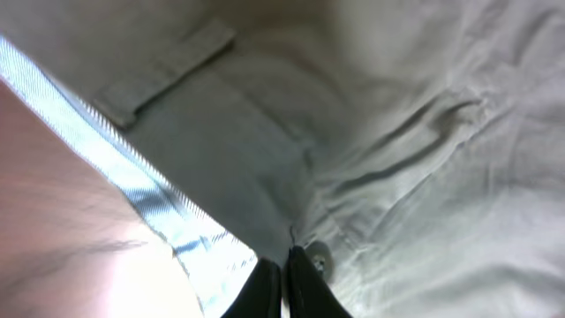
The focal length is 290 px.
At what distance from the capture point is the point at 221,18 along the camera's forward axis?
143 millimetres

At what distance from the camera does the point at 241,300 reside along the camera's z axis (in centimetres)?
6.0

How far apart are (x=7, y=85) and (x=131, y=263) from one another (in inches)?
3.85

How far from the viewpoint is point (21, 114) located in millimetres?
122

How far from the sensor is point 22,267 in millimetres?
135

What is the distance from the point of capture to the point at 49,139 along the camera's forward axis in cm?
12.7

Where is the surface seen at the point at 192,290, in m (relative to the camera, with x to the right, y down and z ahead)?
(-0.052, 0.073, 0.159)

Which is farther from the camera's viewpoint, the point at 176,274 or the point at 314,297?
the point at 176,274

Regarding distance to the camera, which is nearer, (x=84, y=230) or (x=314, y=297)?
(x=314, y=297)

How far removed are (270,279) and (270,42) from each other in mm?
121

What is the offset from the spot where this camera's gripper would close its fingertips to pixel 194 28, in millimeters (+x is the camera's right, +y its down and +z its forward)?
(-43, -98, 45)

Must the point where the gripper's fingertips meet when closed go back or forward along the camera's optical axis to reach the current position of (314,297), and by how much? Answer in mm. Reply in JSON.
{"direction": "back", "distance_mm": 34}

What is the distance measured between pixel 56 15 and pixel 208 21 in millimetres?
64

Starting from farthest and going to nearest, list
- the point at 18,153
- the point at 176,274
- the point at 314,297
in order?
the point at 176,274, the point at 18,153, the point at 314,297

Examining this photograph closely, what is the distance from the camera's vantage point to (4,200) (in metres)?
0.128

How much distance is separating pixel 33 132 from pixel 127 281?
8.6cm

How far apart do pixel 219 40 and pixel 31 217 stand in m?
0.122

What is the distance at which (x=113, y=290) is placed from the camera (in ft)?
0.492

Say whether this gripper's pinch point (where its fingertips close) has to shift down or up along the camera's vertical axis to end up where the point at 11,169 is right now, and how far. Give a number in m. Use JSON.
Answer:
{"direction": "up", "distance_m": 0.029}

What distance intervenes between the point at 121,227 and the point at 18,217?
0.043m

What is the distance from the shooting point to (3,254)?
131 mm

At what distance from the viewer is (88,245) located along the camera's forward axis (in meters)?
0.142

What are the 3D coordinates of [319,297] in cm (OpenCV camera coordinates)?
(0.7, 2.9, 6.1)

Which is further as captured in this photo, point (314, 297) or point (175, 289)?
point (175, 289)

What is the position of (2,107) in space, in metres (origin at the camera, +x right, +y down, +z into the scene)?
(-0.119, -0.022, 0.120)

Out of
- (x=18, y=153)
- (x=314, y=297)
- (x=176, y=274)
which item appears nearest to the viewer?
(x=314, y=297)

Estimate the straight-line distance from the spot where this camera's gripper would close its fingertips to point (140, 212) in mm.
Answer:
86
